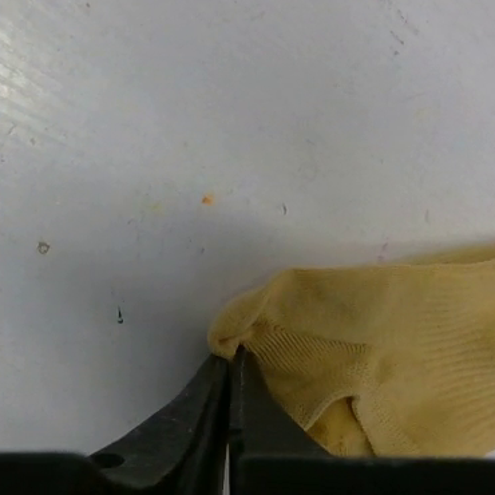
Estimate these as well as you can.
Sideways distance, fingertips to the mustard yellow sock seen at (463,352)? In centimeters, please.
7.5 cm right, roughly.

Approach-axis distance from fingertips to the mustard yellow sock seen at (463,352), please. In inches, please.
0.6 in ahead.

